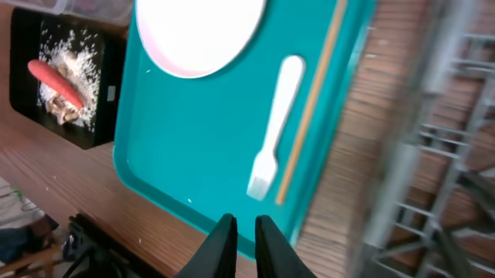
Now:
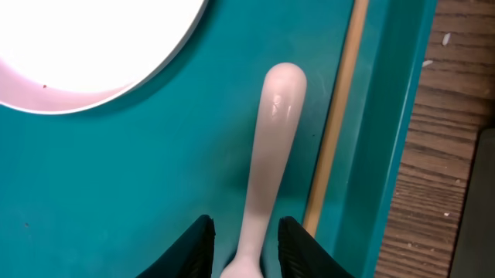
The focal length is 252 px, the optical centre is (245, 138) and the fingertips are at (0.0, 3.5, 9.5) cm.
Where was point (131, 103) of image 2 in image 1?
[222, 73]
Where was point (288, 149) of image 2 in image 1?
[290, 99]
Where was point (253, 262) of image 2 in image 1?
[271, 152]
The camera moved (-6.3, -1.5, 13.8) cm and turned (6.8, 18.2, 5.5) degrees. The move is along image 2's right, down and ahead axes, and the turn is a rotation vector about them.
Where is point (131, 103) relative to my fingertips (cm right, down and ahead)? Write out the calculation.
Same point in image 1: (222, 73)
Lens distortion: small
Without the rotation = (222, 73) rotated by (-6.8, -18.2, -5.5) degrees = (132, 107)
Disparity in y = 107 - 103 = 4 px, too small to triangulate
Depth ~ 15.0 cm
Right of the camera = (x - centre x) * depth / focal length = (131 - 245) * 15.0 / 252 = -6.8 cm
Down from the camera = (y - centre y) * depth / focal length = (103 - 138) * 15.0 / 252 = -2.1 cm
From the fingertips = (right, down, depth) - fingertips = (-6.8, -2.1, 15.0) - (0.0, 3.5, 9.5) = (-6.8, -5.6, 5.5) cm
Between the fingers? no
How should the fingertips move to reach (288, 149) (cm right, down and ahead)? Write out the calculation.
Same point in image 1: (290, 99)
Lens distortion: small
Without the rotation = (290, 99) rotated by (-6.8, -18.2, -5.5) degrees = (207, 129)
Disparity in x = 207 - 288 = -81 px
Pixels from centre = 207 - 245 = -38 px
Depth = (focal length * move right - pixels from centre * move ahead) / disparity = (252 * (-6.3) - (-38) * 13.8) / (-81) = (-1587.6 - (-524.4)) / (-81) = -1063.2 / (-81) = 13.1 cm
Right of the camera = (x - centre x) * depth / focal length = (288 - 245) * 13.1 / 252 = 2.2 cm
Down from the camera = (y - centre y) * depth / focal length = (149 - 138) * 13.1 / 252 = 0.6 cm
From the fingertips = (right, down, depth) - fingertips = (2.2, 0.6, 13.1) - (0.0, 3.5, 9.5) = (2.2, -2.9, 3.6) cm
Between the fingers? no
